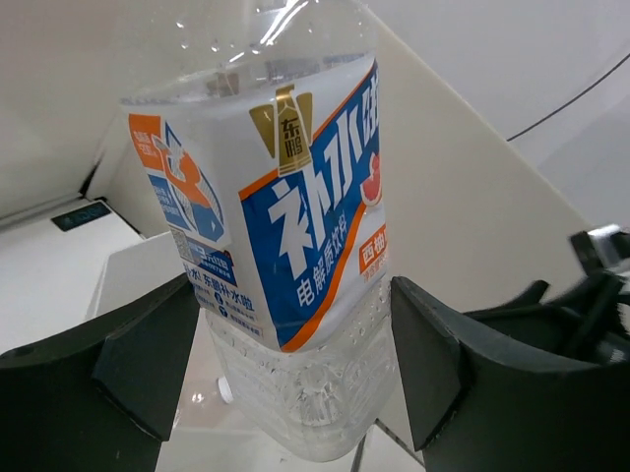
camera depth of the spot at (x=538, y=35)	90.5 cm
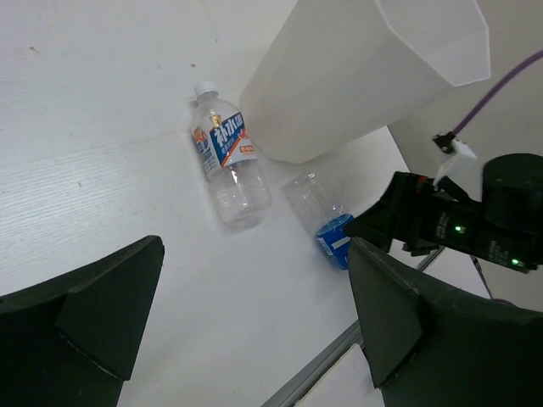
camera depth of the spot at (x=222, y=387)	41.1 cm
